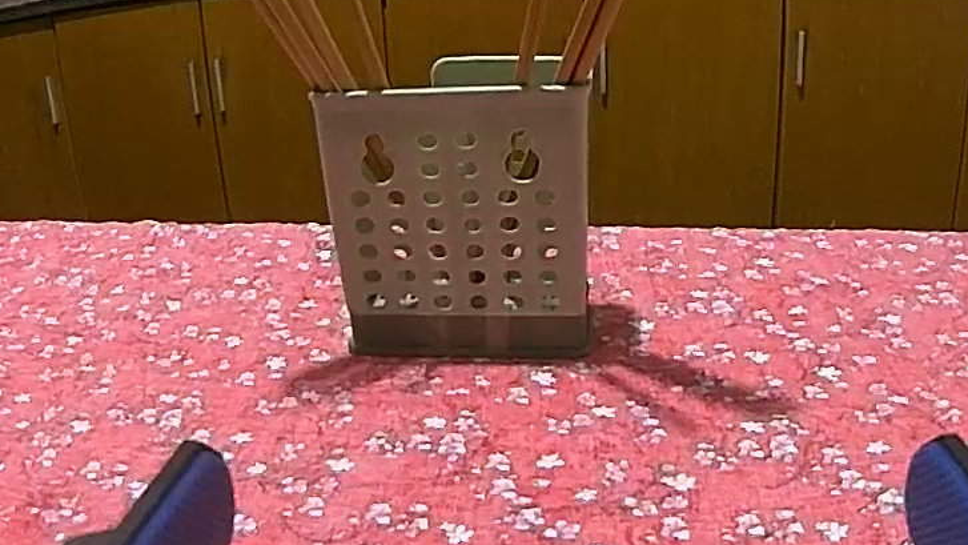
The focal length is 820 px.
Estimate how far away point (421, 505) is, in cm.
31.6
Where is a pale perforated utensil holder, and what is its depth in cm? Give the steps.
Location: (460, 192)
Edges: (333, 223), (586, 221)
Apparent size = √((586 - 333)² + (223 - 221)²) = 253 px
Actual size ≈ 12.7 cm
Distance = focal length · actual size / apparent size = 820 · 12.7 / 253 = 41.2 cm
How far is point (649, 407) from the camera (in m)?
0.38
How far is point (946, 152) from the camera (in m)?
1.61
